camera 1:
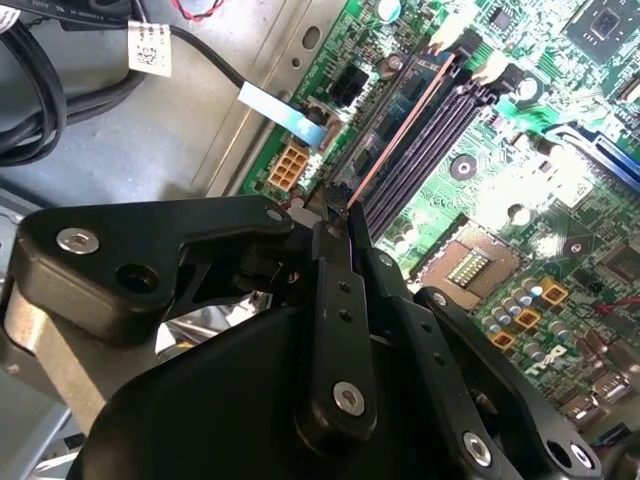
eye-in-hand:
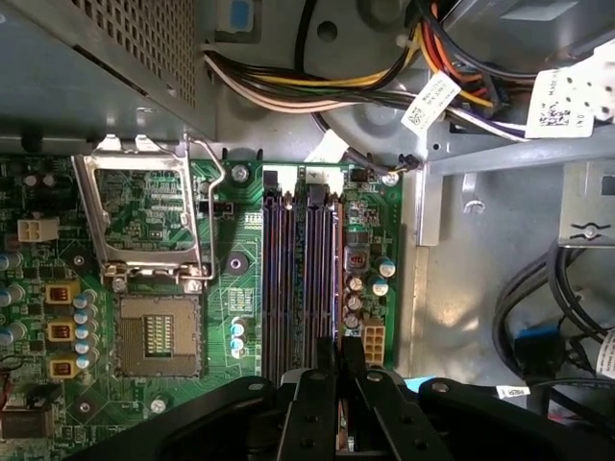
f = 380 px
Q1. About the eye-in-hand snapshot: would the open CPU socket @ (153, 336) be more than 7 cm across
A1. no

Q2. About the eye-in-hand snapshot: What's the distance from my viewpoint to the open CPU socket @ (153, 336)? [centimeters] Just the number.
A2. 18.6

